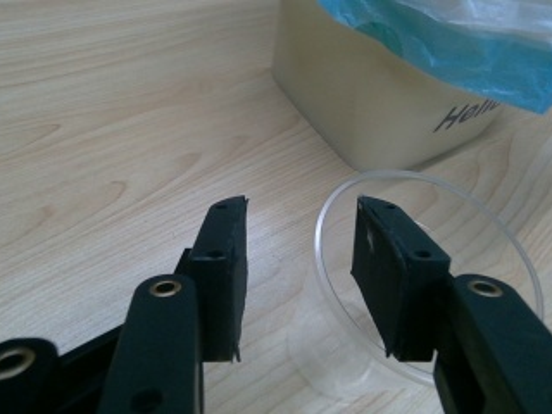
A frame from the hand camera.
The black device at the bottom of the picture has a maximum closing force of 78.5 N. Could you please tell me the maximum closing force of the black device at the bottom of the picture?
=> 78.5 N
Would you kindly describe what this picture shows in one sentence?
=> A black two-fingered gripper reaches towards a clear plastic cup on a light wood-grain surface, with a cream container topped by blue plastic behind it.
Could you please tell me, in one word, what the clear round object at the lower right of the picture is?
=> Cup
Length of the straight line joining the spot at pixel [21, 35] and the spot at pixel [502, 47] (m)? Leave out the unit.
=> 0.321
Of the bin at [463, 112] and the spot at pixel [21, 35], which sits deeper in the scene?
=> spot at pixel [21, 35]
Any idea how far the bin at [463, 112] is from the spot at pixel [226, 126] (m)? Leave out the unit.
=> 0.154
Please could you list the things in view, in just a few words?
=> Gripper, clear cup, cream container, blue plastic, wood-grain surface
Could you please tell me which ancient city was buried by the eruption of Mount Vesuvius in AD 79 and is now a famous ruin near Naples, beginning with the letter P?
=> Pompeii
